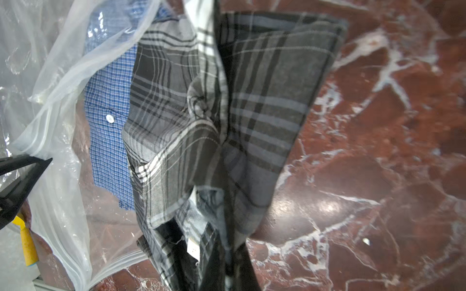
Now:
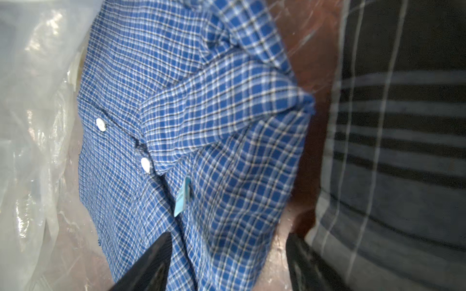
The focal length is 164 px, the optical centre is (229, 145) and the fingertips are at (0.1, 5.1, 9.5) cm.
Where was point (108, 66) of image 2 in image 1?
[108, 80]
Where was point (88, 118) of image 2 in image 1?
[97, 117]
